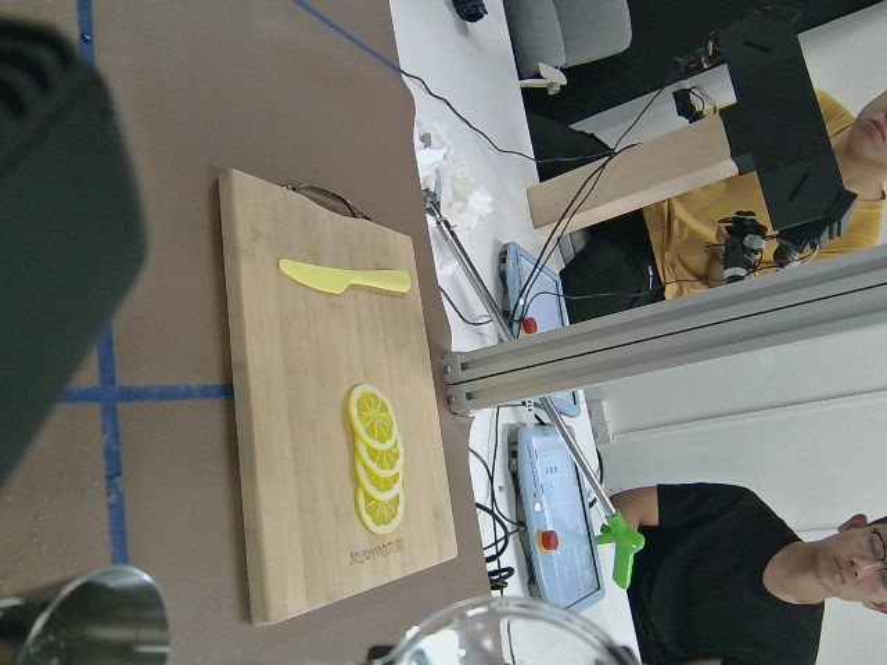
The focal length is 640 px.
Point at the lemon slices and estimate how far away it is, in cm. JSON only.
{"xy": [374, 457], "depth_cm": 53.2}
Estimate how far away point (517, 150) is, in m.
1.391
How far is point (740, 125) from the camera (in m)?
1.150
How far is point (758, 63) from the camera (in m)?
1.141
